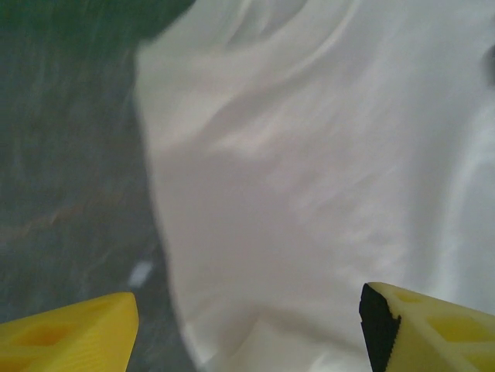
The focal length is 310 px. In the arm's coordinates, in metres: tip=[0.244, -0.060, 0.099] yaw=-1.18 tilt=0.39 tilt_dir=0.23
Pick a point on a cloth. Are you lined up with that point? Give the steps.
Cloth: at (309, 171)
Going straight down, the gripper lands at: (239, 235)
Offset right in the image ≈ 0.042 m
Offset up in the image ≈ 0.037 m
Image right, in the arm's axes = (cos(yaw), sin(yaw)) = (cos(-1.18), sin(-1.18)) = (0.381, -0.925)
Image up, in the arm's axes = (-sin(yaw), cos(yaw)) = (0.925, 0.381)
Move = offset right × image right + offset up × image up = 0.042 × (0.381, -0.925) + 0.037 × (0.925, 0.381) = (0.050, -0.025) m
New position = tip + move = (0.244, -0.060) + (0.050, -0.025) = (0.294, -0.085) m
Length of the move = √(0.050² + (-0.025)²) = 0.056 m
Lined up (within 0.02 m)? 0.056 ≥ 0.02, so no
